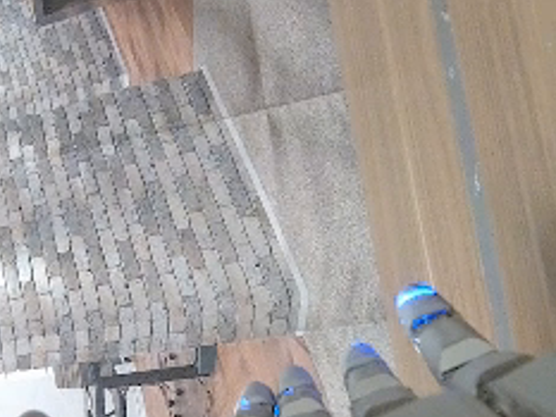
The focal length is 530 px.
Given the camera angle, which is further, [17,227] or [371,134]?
[17,227]

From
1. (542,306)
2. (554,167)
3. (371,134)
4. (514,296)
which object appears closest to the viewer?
(554,167)

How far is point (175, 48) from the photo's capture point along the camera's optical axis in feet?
1.97

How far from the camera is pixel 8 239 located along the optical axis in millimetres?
586

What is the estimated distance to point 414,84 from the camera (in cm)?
34.7

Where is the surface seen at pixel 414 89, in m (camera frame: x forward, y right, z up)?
(0.348, 0.074, 0.061)

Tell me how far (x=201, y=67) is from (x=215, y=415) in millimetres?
352

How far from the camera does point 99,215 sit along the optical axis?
58.9 cm

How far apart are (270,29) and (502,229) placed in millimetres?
404

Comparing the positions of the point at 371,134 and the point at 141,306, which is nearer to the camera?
the point at 371,134

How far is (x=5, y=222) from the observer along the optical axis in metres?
0.59

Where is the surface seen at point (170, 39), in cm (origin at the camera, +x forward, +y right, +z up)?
(60.2, -12.3, 16.9)

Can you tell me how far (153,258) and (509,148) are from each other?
0.42 meters

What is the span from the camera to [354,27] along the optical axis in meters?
0.48

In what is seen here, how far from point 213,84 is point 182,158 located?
0.08 m

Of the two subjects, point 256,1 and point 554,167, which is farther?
point 256,1

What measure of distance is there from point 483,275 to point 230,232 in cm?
34.0

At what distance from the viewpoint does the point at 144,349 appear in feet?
1.89

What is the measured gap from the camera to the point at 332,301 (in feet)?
1.87

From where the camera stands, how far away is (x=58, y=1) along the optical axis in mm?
604

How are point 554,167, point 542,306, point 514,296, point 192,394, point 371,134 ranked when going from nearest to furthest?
point 554,167, point 542,306, point 514,296, point 371,134, point 192,394

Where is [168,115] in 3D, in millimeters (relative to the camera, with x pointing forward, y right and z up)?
(595, -125, 93)

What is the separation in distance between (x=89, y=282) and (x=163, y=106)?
202 mm
